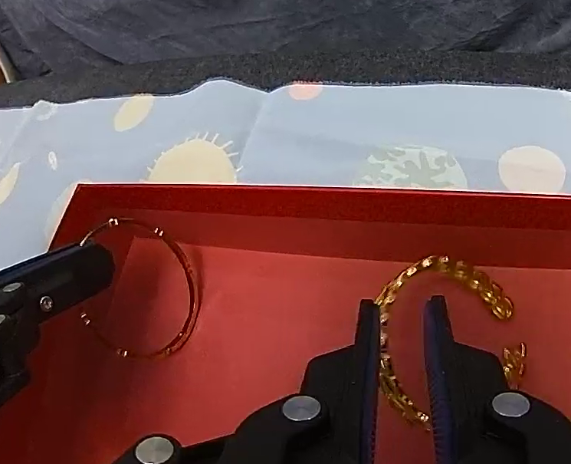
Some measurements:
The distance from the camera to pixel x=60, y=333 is 8 in.
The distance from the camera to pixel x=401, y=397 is 6 in.
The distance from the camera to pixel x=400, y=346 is 7 in.
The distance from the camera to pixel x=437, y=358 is 4 in.
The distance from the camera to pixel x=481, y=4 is 22 in.
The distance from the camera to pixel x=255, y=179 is 9 in.
